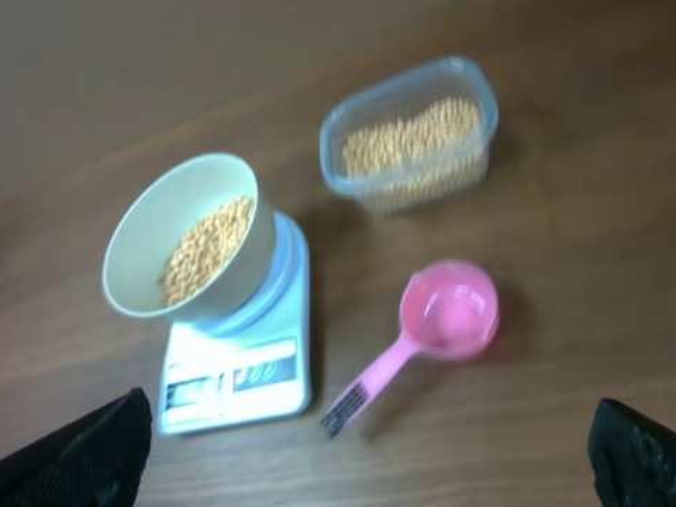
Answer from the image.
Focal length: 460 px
Q1. I need to know which of the pink spoon located at x=449, y=300 and the scale located at x=237, y=364 is closer to the gripper fingertips.
A. the pink spoon B. the scale
A1. A. the pink spoon

Q2. What is the remaining forward travel for the fingers to reach the white bowl located at x=209, y=180?
A. 0.375 m B. 0.203 m
A2. A. 0.375 m

Q3. Is the white bowl located at x=209, y=180 sitting left or right of the fingertips?
A. right B. left
A3. B. left

